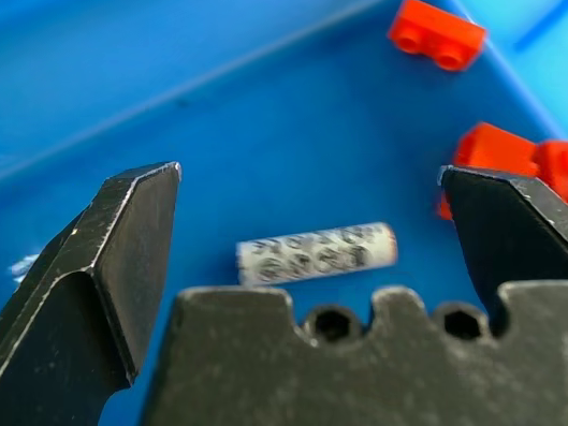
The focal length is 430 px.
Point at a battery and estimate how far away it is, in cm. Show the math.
Position in the image: (316, 252)
Endpoints: (237, 265), (396, 243)
Size in pixels = sqrt((396 - 237)^2 + (265 - 243)^2) = 161 px
Real size ≈ 4.9 cm
Depth = focal length * real size / size in pixels = 430 * 4.9 / 161 = 13.1 cm
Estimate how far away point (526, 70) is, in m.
0.153
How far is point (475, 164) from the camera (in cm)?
13.4
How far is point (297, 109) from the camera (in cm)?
15.5
